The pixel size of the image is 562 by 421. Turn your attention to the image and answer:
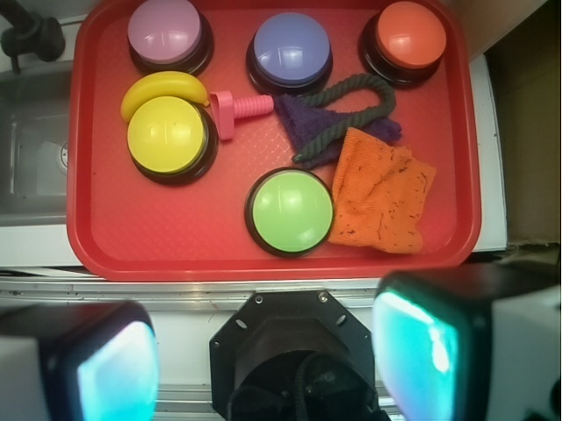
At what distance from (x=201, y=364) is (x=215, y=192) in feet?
0.561

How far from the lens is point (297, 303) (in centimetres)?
27.0

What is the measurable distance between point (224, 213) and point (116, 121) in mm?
147

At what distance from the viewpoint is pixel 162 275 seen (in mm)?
275

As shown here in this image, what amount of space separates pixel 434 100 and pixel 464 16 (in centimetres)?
8.9

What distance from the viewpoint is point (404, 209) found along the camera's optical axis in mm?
276

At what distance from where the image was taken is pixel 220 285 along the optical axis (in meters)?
0.283

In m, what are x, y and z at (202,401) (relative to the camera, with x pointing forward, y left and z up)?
(0.278, 0.064, -0.185)

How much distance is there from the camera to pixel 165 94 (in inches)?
10.40

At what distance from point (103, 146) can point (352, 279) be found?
11.20 inches

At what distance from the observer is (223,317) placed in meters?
0.283

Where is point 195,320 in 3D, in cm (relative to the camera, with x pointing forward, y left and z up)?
(28.2, 7.0, -10.4)

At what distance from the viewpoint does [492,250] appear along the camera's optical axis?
29.3 cm

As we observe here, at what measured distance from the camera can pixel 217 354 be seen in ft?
0.876

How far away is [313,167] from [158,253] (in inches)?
6.82

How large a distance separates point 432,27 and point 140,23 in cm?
27.9

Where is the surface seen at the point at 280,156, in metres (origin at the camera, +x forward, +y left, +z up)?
(0.290, -0.014, 0.058)

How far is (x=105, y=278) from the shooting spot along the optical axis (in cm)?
28.2
